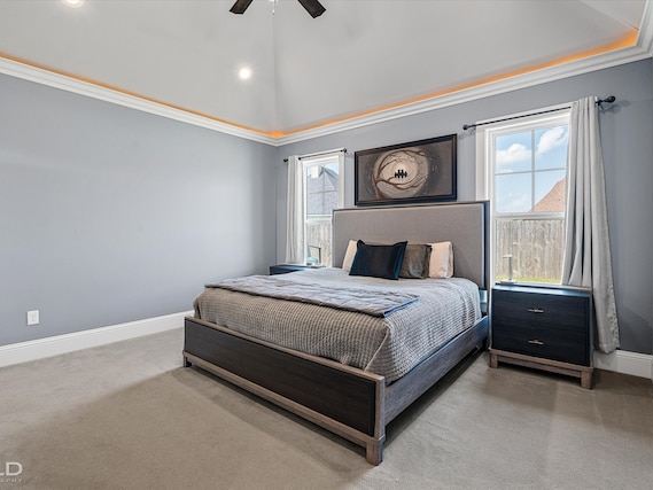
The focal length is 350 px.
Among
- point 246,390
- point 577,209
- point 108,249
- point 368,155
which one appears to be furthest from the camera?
point 368,155

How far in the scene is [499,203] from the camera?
364cm

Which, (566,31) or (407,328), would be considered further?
(566,31)

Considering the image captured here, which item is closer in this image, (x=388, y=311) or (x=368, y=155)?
(x=388, y=311)

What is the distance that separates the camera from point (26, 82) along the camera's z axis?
9.96 feet

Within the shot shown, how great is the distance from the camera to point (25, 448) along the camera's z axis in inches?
70.9

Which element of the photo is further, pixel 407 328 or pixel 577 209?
pixel 577 209

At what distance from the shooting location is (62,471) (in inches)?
64.7

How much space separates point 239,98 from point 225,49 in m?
0.75

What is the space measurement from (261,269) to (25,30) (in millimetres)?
3637

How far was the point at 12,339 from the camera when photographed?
9.73ft

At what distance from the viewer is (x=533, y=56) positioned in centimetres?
321

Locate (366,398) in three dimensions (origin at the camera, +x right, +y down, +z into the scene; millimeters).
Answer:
(199, 772, 1776)

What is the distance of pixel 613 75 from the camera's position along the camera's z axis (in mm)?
2993

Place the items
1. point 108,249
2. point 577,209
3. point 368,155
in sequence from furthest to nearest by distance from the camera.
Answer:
point 368,155, point 108,249, point 577,209

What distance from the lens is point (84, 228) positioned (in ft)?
11.2

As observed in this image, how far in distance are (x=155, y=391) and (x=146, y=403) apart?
169 mm

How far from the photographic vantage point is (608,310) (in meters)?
2.91

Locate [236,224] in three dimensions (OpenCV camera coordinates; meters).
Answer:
(-1.28, -0.29, 4.94)

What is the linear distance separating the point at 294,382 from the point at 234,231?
126 inches

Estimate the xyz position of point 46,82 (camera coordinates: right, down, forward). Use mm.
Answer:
(-2595, -1508, 3139)

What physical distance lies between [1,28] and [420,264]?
4.12 meters

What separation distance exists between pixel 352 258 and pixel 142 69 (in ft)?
9.77
